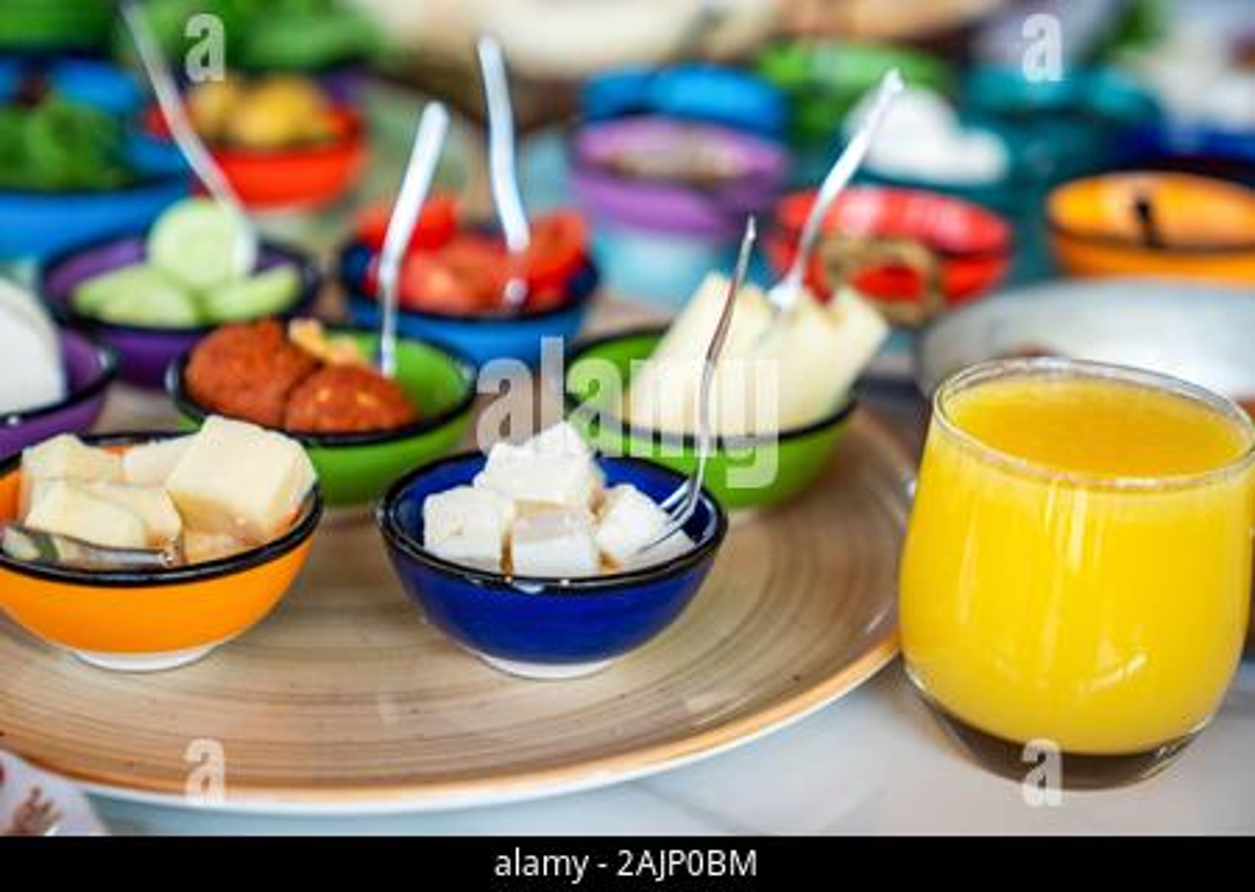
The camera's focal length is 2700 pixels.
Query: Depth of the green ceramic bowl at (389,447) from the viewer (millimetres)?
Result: 752 millimetres
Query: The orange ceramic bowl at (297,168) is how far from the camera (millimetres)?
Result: 1004 millimetres
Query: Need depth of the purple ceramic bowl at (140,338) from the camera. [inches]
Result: 32.2 inches
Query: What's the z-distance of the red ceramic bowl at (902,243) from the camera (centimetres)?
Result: 90.8 centimetres
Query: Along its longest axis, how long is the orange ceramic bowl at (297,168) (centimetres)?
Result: 7.9 centimetres
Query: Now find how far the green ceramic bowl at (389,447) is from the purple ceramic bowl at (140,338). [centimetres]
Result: 10.9 centimetres
